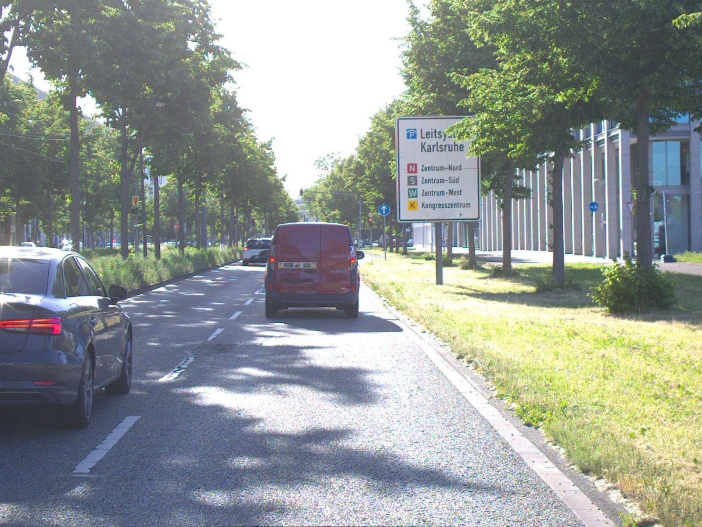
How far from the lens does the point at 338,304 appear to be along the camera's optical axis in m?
27.7

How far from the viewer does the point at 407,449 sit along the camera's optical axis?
34.8 feet

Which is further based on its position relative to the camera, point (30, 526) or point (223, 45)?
point (223, 45)

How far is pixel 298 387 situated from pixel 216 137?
43217mm

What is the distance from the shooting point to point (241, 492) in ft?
28.5

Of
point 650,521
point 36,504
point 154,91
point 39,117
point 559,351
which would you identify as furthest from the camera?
point 39,117

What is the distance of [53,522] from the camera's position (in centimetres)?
793

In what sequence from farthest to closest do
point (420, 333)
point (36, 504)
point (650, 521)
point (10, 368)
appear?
point (420, 333) → point (10, 368) → point (36, 504) → point (650, 521)

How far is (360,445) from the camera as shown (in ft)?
35.2

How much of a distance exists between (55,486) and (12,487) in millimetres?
325

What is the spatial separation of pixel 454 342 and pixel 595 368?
14.4ft

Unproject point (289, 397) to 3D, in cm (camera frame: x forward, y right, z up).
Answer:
(1380, -56, -122)

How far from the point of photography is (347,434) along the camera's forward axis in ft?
37.1

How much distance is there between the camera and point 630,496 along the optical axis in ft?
27.7

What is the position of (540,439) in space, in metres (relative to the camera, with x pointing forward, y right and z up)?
(11.02, 1.39, -1.28)

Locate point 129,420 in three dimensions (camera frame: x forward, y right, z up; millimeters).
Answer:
(12097, -1786, -1252)

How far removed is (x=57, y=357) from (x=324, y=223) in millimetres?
16755

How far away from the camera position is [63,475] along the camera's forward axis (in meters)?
9.45

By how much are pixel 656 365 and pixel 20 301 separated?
827 cm

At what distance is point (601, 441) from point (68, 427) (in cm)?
373

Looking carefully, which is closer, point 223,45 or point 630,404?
point 630,404

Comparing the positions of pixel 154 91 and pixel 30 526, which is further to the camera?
pixel 154 91

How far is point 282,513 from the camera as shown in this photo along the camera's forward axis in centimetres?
817
